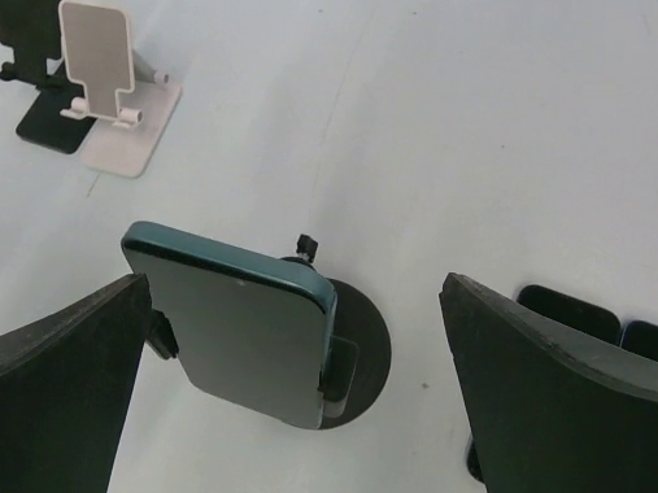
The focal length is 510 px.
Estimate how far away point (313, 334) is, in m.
0.165
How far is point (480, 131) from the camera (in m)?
0.450
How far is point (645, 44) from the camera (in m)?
0.467
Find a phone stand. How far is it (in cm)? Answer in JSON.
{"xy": [103, 57], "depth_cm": 41.7}
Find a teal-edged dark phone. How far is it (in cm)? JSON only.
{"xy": [249, 314], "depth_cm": 17.1}
